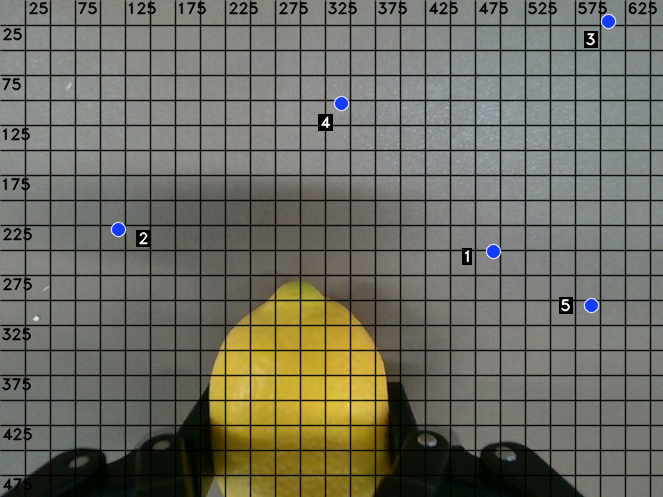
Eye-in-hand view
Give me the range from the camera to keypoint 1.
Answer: About 16.1 cm.
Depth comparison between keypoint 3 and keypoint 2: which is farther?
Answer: Keypoint 2.
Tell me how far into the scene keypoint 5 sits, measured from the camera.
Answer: About 16.2 cm.
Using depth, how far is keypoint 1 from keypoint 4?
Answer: About 8.1 cm.
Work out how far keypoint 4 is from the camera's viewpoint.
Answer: About 15.4 cm.
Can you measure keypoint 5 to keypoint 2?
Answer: About 19.3 cm.
